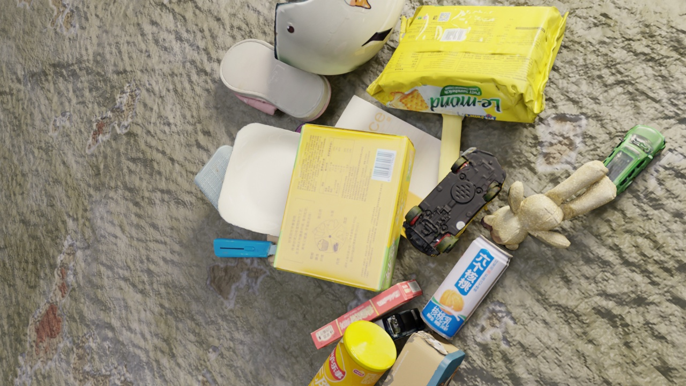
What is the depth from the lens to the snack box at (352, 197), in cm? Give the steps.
Edges: (362, 131), (330, 281)
True size across the view ≈ 21.5 cm
Size in pixels = √((362 - 330)² + (281 - 131)²) = 153 px
Focal length ≈ 490 px
Depth = focal length · true size / size in pixels = 490 · 21.5 / 153 = 68.9 cm
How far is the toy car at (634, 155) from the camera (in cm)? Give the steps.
Edges: (655, 129), (609, 179)
True size across the view ≈ 8.0 cm
Size in pixels = √((655 - 609)² + (179 - 129)²) = 68 px
Depth = focal length · true size / size in pixels = 490 · 8.0 / 68 = 57.6 cm
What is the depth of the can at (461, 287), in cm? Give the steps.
Edges: (497, 245), (434, 331)
True size across the view ≈ 13.8 cm
Size in pixels = √((497 - 434)² + (331 - 245)²) = 107 px
Depth = focal length · true size / size in pixels = 490 · 13.8 / 107 = 63.2 cm
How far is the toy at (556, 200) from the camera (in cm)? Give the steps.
Edges: (483, 226), (616, 189)
True size across the view ≈ 16.8 cm
Size in pixels = √((616 - 483)² + (226 - 189)²) = 138 px
Depth = focal length · true size / size in pixels = 490 · 16.8 / 138 = 59.7 cm
